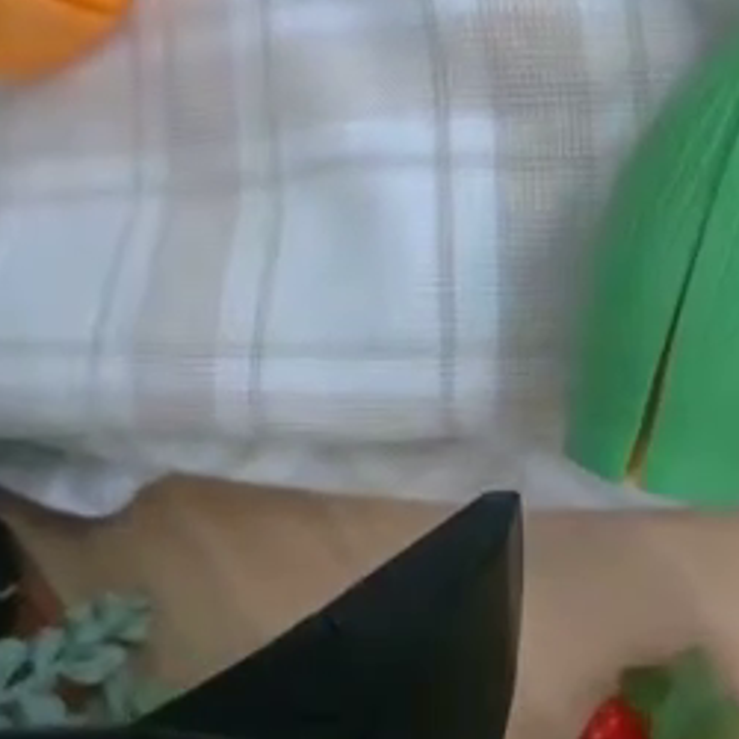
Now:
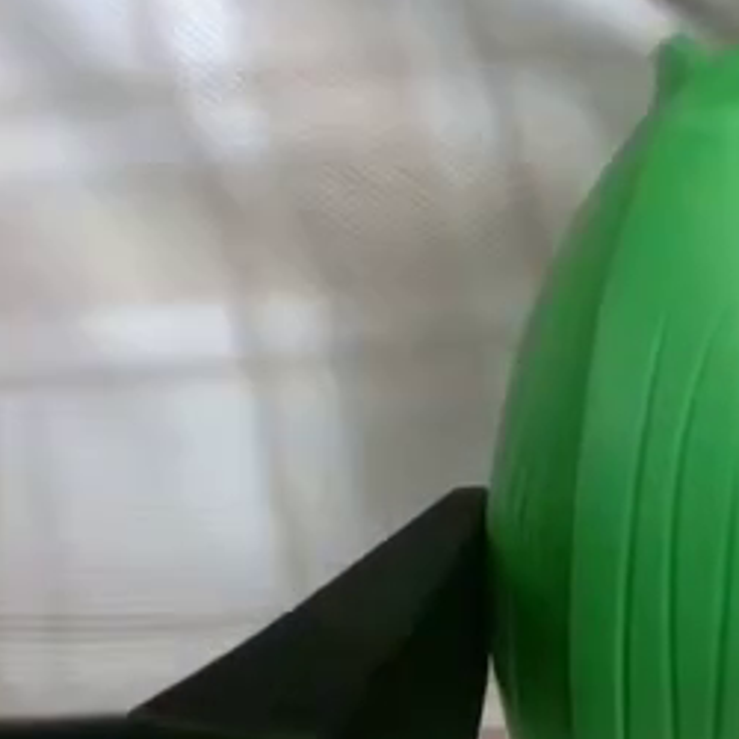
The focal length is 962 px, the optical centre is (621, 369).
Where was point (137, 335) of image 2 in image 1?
[365, 134]
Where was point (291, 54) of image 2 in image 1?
out of view
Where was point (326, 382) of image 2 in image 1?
[486, 175]
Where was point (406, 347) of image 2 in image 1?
[544, 150]
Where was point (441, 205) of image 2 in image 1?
[582, 52]
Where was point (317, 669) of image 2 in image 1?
on the gripper
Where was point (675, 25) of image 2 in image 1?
out of view
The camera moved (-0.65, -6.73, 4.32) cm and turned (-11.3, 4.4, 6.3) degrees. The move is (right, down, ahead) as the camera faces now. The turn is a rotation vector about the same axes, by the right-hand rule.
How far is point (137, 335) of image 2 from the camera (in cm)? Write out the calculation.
In image 1: (365, 134)
Lens distortion: small
With the camera's turn undone = (365, 134) rotated by (11.3, -4.4, -6.3) degrees = (225, -51)
Disparity in y = -51 - 335 = -386 px
Pixels from centre = -51 - 369 = -420 px
Depth = (focal length * move down - pixels from centre * move ahead) / disparity = (962 * (-6.73) - (-420) * 4.32) / (-386) = (-6474.26 - (-1814.4)) / (-386) = -4659.86 / (-386) = 12.1 cm
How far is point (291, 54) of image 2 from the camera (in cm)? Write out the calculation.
In image 1: out of view, so can't triangulate
Depth by eye: about 11.1 cm
